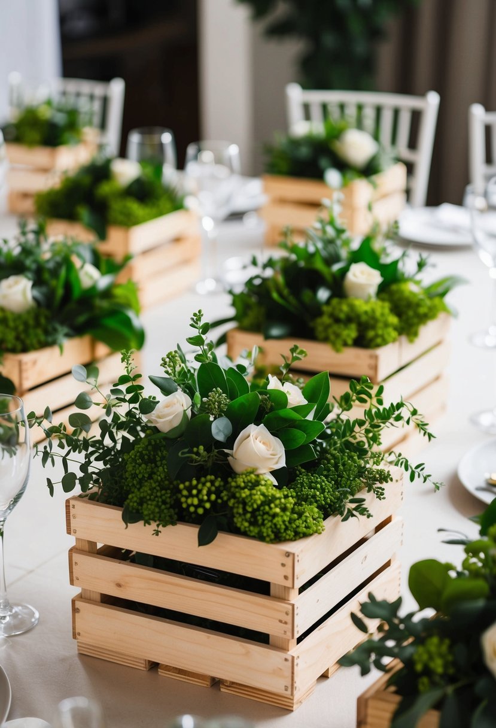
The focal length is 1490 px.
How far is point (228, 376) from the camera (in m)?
1.505
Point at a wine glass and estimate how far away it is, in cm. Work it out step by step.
Location: (211, 197)
Opposite edges: (208, 292), (212, 140)
Span in pixels = √((212 - 208)² + (292 - 140)²) = 152 px
Physical span ≈ 23.8 cm
Distance = focal length · physical span / span in pixels = 1490 · 23.8 / 152 = 233.3 cm
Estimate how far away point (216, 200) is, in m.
2.325
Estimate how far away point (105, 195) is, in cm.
235.3
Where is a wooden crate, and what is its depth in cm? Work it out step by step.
Location: (270, 614)
Opposite edges: (75, 603), (398, 591)
Span in pixels = √((398 - 75)² + (603 - 591)²) = 323 px
Physical span ≈ 31.9 cm
Distance = focal length · physical span / span in pixels = 1490 · 31.9 / 323 = 147.2 cm
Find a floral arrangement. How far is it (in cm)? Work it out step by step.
Location: (229, 448)
Opposite edges: (31, 424), (421, 465)
Span in pixels = √((421 - 31)² + (465 - 424)²) = 392 px
Physical span ≈ 38.8 cm
Distance = focal length · physical span / span in pixels = 1490 · 38.8 / 392 = 147.5 cm
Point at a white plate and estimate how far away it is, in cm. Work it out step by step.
Location: (432, 228)
Opposite edges: (398, 219), (471, 239)
Span in pixels = √((471 - 398)² + (239 - 219)²) = 76 px
Physical span ≈ 12.6 cm
Distance = focal length · physical span / span in pixels = 1490 · 12.6 / 76 = 247.0 cm
